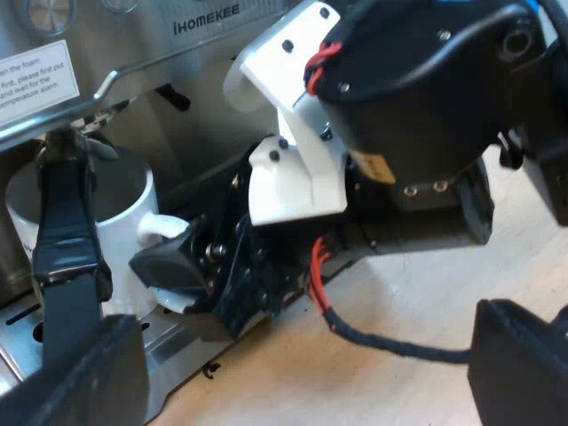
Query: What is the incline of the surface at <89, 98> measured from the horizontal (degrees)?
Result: 90°
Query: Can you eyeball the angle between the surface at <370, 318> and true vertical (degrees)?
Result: 90°
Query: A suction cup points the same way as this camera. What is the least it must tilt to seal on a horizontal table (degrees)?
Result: 47°
